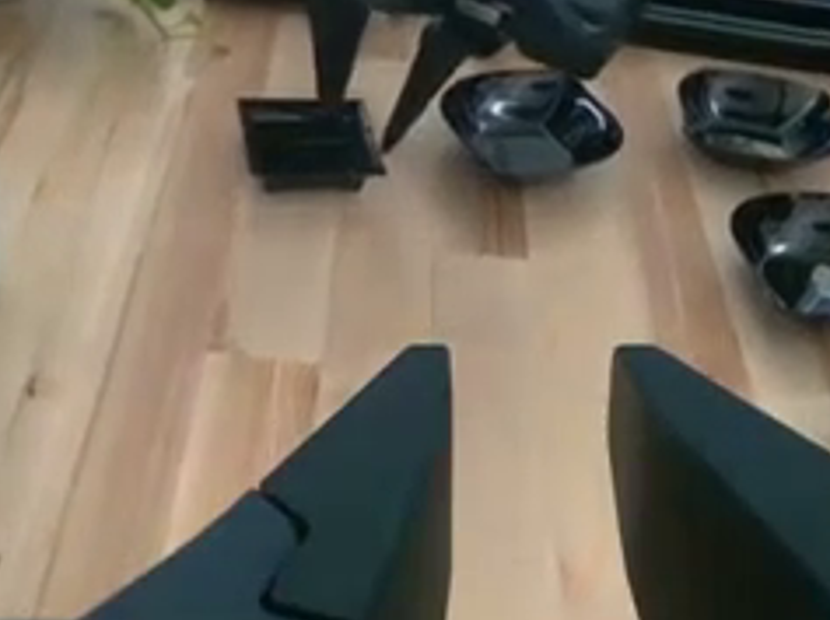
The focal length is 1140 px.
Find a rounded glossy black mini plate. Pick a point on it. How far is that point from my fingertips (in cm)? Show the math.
Where the fingertips would meet: at (539, 406), depth ~ 11.0 cm
Rounded glossy black mini plate: at (534, 124), depth ~ 54.7 cm
Forward = object depth - fingertip depth = 54.7 - 11.0 = 43.7 cm
Right of the fingertips ~ 3.8 cm
Down from the fingertips ~ -5.9 cm
Straight-line distance = sqrt(forward**2 + right**2 + down**2) = sqrt(43.7**2 + 3.8**2 + (-5.9)**2) = 44.3 cm
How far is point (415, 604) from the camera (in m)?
0.076
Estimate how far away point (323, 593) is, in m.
0.061
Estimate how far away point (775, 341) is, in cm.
49.5
